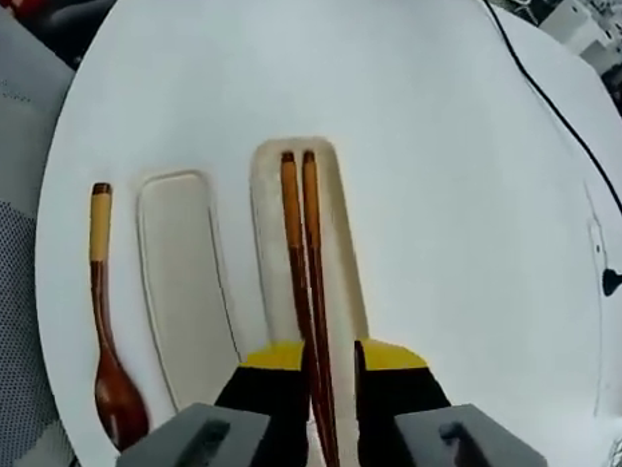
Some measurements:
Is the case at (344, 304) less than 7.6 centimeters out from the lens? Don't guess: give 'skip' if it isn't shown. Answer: no
